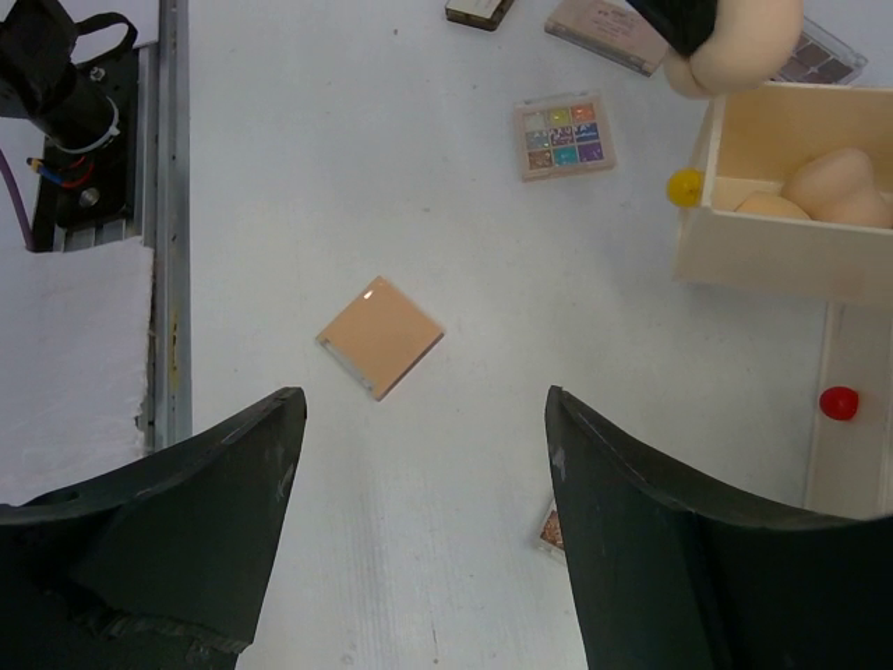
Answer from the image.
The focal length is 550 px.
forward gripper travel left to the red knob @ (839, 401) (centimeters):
8
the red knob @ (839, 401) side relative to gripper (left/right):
right
